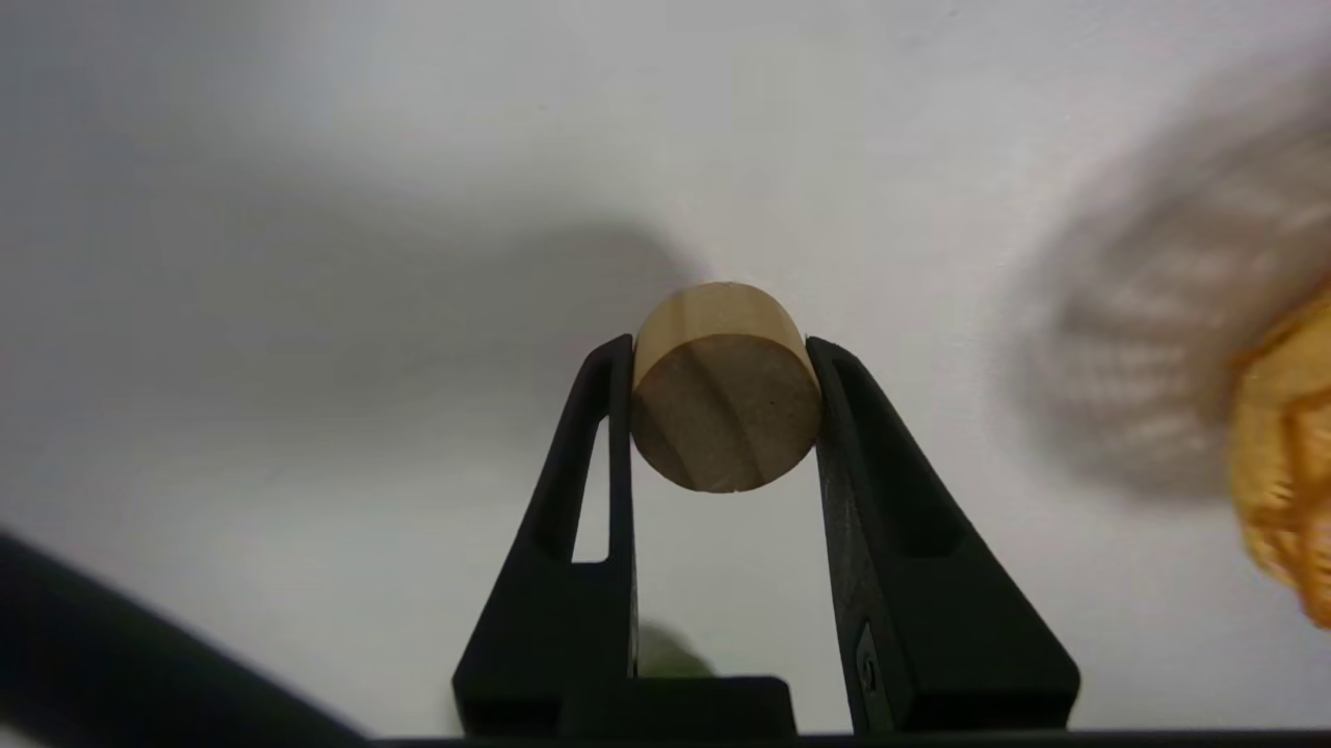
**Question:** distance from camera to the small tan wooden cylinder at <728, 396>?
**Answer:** 11.1 cm

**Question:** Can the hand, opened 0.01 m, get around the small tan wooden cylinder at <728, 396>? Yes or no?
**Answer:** no

